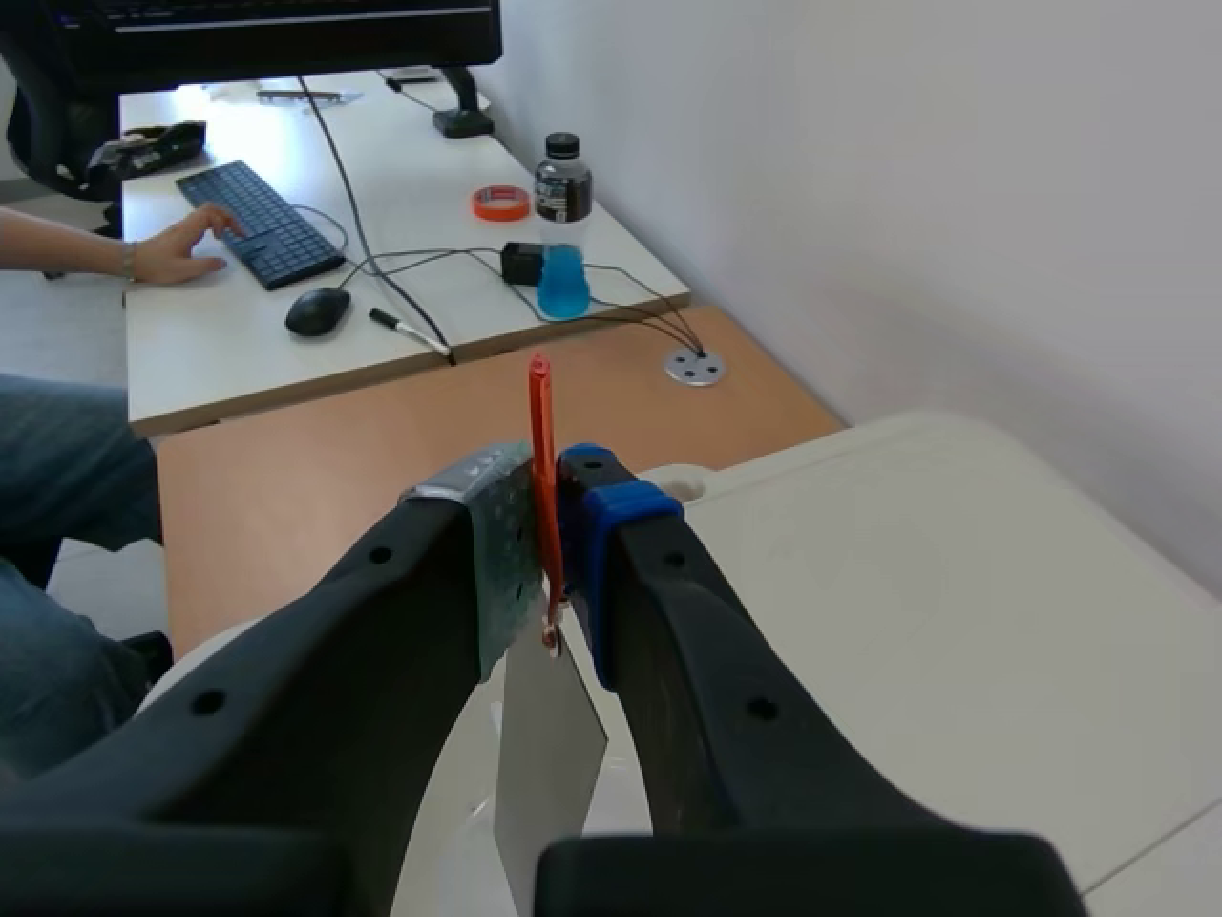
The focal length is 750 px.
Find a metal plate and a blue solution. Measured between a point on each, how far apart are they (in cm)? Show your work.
Metal plate: pixel (694, 371), depth ≈ 90.9 cm
Blue solution: pixel (562, 287), depth ≈ 96.0 cm
Offset in the image plane ≈ 19.9 cm
Depth offset = 96.0 - 90.9 = 5.1 cm
Total distance = √(offset in the image plane² + depth offset²) = √(19.9² + 5.1²) = 20.5 cm
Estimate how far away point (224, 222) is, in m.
1.030
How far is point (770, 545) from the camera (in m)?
0.427
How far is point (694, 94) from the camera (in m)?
0.930
